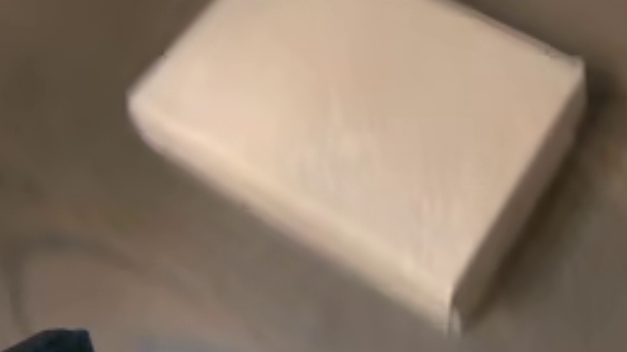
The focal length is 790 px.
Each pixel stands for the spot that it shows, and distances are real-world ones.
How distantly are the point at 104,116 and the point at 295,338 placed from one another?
20.3cm

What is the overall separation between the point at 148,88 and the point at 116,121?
0.424 feet

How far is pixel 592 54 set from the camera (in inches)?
19.17

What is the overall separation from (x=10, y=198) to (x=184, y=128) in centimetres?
18.4

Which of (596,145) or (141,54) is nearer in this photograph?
(596,145)

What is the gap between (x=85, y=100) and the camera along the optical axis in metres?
0.561

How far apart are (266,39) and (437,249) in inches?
5.84

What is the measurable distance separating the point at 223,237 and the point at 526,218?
7.31 inches

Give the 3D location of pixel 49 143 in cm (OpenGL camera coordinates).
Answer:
(-16.8, 2.3, -55.3)

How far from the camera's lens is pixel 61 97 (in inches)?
22.24

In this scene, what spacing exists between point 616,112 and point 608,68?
32 mm

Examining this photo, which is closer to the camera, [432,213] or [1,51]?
[432,213]

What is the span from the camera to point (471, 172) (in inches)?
14.37

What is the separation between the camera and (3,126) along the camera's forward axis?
56.6cm

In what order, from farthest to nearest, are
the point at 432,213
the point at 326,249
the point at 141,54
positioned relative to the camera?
the point at 141,54 → the point at 326,249 → the point at 432,213

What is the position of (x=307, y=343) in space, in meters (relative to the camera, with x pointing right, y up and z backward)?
(-0.001, -0.093, -0.460)

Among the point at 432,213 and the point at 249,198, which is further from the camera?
the point at 249,198

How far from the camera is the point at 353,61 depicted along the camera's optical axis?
40.4 centimetres

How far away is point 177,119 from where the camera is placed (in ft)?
1.362

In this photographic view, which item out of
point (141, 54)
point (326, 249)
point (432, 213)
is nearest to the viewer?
point (432, 213)

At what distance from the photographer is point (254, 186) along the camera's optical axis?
396 mm

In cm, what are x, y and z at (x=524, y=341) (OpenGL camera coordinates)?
(11.8, -9.2, -43.0)

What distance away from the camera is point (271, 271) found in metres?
0.482
